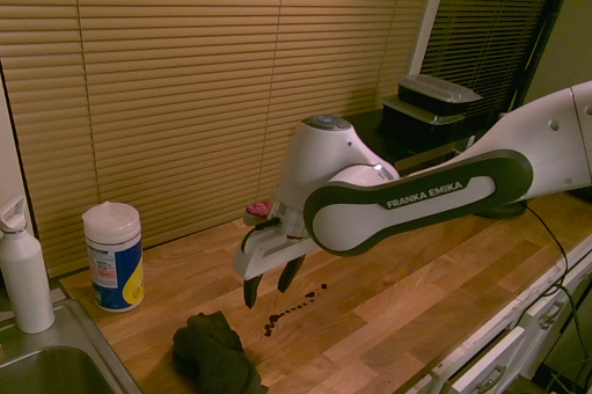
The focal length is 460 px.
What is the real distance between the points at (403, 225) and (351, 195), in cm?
7.0
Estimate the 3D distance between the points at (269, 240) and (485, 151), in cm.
31.6
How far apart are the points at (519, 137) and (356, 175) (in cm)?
18.7
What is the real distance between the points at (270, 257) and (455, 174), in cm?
31.5
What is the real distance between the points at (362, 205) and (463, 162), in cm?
11.8
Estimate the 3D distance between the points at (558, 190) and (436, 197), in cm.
13.2
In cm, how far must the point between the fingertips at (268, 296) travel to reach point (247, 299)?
5.0
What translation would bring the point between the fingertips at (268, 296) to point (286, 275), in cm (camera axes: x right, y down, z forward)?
3.5, -3.8, 0.6
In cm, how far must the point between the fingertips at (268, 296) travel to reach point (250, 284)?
7.7
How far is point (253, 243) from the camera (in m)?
0.701
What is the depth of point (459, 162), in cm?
50.8
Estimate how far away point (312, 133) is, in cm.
63.4
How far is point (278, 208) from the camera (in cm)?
71.0
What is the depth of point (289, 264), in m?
0.849
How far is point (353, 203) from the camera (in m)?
0.555
